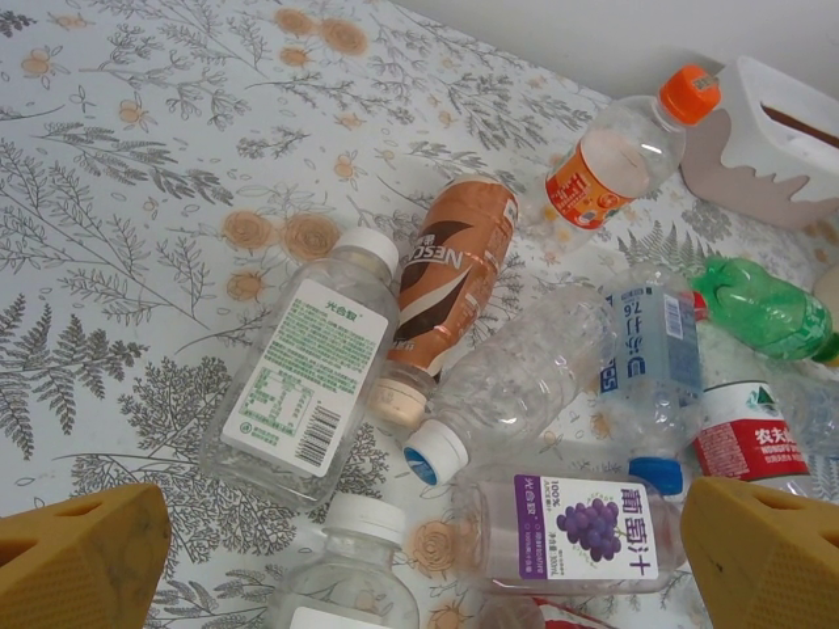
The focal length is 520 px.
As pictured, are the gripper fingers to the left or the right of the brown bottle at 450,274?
Left.
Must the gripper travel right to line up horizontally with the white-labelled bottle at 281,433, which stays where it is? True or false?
False.
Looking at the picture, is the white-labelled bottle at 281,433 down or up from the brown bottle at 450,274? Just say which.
Down.
